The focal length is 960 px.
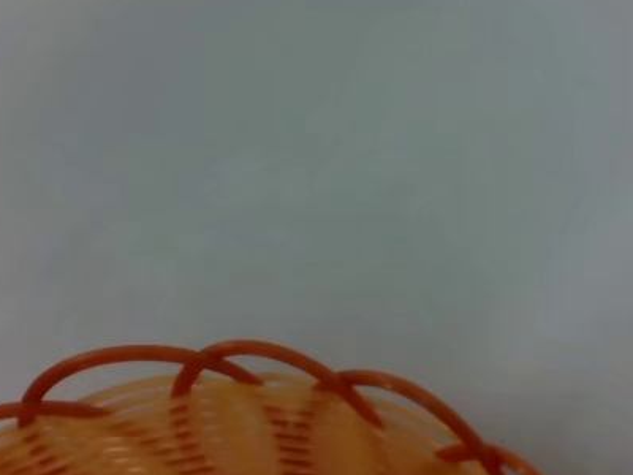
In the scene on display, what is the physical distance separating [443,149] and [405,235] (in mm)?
27

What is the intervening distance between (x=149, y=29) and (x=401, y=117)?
8.3cm

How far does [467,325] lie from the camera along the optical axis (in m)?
0.241

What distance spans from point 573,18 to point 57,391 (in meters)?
0.173

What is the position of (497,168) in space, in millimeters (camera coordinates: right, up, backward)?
(48, 18, -255)

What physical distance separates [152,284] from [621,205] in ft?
0.408

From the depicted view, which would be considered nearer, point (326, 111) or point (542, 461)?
point (542, 461)

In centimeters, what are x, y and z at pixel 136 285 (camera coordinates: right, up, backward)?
(-4.8, -1.3, -25.9)

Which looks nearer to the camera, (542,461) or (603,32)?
(542,461)

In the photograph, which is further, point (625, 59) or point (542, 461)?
point (625, 59)

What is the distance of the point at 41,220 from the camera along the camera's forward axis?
0.271m

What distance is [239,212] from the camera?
0.859 ft

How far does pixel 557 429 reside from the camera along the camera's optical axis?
0.228m

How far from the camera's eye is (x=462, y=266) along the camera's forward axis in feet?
0.809

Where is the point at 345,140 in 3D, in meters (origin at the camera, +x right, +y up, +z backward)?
(0.008, 0.027, -0.265)

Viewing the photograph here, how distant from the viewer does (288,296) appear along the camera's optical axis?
0.821 feet

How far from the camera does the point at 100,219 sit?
0.878 ft

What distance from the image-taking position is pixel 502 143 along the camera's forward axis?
0.258 meters

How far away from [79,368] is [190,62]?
0.309ft

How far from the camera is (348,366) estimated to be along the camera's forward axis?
241mm

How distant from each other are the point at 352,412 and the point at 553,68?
11.0 cm
